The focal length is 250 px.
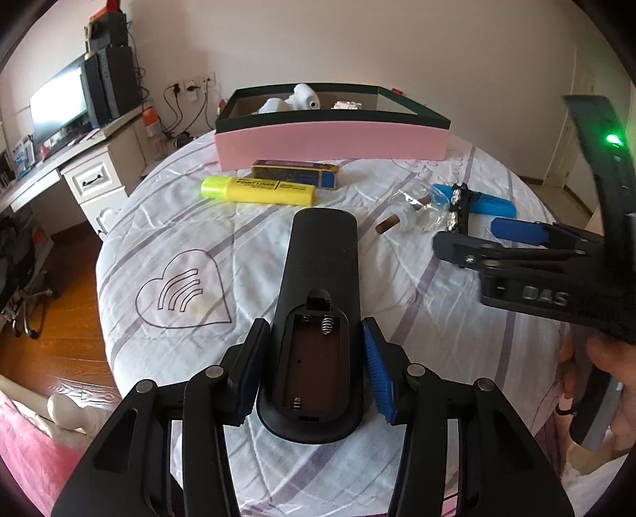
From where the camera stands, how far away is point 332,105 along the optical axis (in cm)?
39.5

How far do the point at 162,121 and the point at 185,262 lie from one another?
4.399 ft

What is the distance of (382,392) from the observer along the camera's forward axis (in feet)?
0.233

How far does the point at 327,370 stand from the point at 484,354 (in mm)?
92

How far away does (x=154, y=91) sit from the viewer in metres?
0.845

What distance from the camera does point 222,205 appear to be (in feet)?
0.637

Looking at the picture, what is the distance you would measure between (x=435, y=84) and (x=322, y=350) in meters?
1.732

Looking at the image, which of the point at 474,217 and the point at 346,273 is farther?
the point at 474,217

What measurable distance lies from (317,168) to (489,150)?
86.44 inches

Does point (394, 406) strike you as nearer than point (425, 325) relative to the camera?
Yes

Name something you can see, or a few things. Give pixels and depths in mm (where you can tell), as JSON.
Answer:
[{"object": "desk", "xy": [79, 167]}, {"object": "yellow highlighter", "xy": [258, 190], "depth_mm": 190}, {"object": "black remote control", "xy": [318, 259], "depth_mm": 137}, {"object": "blue-gold box", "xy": [294, 175], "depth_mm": 207}]

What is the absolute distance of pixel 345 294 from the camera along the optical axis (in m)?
0.121

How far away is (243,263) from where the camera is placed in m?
0.151

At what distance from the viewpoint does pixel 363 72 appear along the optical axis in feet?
3.405

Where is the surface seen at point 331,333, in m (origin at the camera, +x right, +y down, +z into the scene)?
(0.009, 0.032, 0.106)

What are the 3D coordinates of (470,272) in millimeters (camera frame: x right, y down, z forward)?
(111, 8, 146)

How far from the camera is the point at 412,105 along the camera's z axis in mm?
297

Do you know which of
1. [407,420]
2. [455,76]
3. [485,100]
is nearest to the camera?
[407,420]
